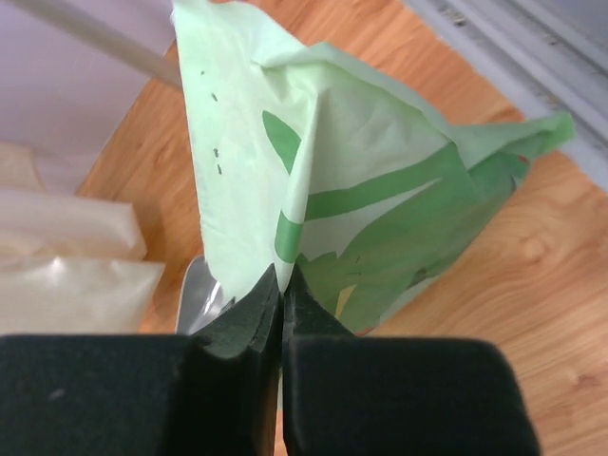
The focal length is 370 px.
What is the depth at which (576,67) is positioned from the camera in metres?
0.256

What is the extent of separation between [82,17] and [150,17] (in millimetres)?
247

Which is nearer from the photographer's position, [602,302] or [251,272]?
[251,272]

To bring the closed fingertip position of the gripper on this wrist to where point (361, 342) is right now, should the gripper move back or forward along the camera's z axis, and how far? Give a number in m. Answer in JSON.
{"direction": "back", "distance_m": 0.116}

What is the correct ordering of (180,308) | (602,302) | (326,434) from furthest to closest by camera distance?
(180,308)
(602,302)
(326,434)

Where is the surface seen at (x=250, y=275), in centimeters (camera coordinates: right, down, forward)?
(-2.5, 2.4, 17.8)

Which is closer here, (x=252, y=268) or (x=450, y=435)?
(x=450, y=435)

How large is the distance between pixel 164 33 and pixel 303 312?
1.980 feet

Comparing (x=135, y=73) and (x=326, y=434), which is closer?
(x=326, y=434)

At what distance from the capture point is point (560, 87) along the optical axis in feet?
0.849

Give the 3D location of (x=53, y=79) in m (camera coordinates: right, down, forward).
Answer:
(-0.369, -0.218, 0.545)

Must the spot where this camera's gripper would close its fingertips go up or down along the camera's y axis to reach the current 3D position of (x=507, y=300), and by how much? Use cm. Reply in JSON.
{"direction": "down", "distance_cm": 3.3}

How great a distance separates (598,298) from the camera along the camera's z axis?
225 millimetres

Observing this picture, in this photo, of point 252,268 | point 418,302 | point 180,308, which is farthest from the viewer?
point 180,308

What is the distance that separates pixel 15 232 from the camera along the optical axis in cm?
36.4

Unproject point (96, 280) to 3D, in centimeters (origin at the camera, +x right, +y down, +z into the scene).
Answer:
(-21.4, 5.8, 38.3)

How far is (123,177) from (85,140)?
11.3cm

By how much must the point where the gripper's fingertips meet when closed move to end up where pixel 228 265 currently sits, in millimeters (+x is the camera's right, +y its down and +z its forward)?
(-32, 2, 47)

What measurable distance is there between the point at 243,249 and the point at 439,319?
178 millimetres

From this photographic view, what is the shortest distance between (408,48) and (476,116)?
94 mm

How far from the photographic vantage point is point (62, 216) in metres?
0.406

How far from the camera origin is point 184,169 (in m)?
0.517

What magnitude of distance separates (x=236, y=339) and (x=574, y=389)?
249mm

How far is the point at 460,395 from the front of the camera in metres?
0.030

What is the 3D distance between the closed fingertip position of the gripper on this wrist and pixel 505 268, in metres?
0.186

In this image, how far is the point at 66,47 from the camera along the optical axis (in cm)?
52.0

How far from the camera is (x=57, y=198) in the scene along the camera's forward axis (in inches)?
16.34
